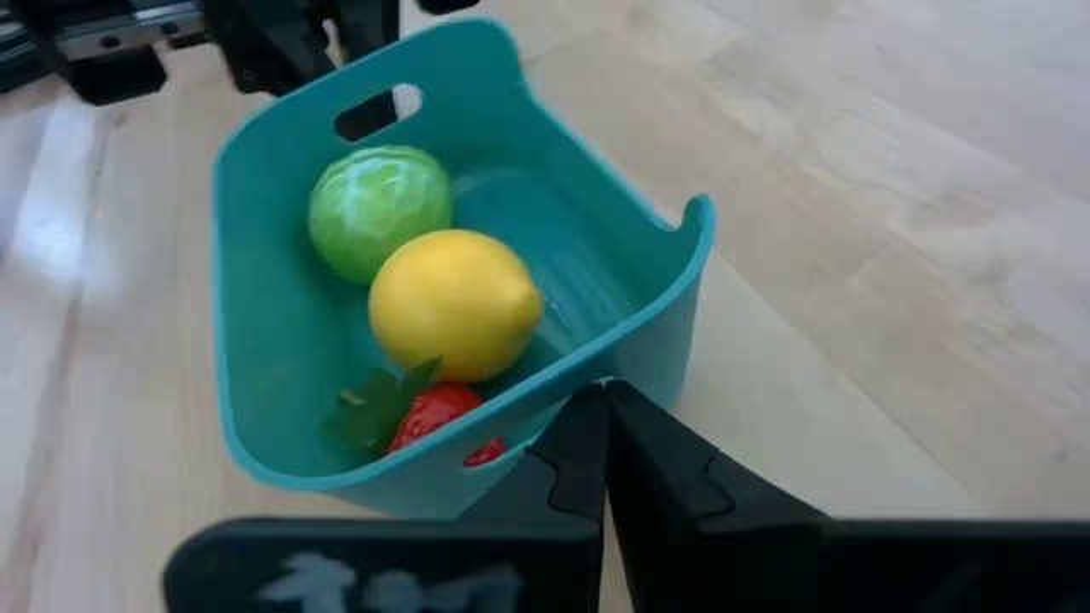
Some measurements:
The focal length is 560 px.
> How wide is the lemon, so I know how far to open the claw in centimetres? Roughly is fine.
5
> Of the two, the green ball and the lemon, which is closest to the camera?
lemon
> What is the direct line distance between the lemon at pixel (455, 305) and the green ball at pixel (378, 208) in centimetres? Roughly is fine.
5
